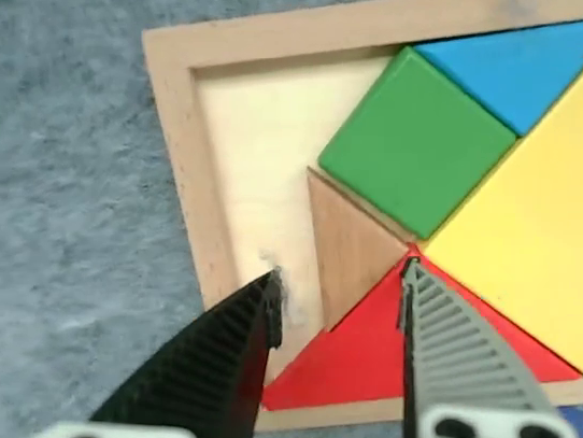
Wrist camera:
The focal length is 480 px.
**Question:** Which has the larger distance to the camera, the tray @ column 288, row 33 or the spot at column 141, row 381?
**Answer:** It's the tray @ column 288, row 33.

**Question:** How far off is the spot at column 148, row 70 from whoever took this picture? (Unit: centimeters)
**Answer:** Looks like 11.5 centimeters.

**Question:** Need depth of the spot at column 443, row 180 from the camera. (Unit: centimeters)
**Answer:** It's roughly 12.1 centimeters from the lens.

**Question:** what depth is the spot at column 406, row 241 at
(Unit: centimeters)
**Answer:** That's 13.0 centimeters.

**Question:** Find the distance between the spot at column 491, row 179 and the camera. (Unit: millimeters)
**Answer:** Somewhere near 120 millimeters.

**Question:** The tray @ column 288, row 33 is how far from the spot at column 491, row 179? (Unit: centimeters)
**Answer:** roughly 6.1 centimeters

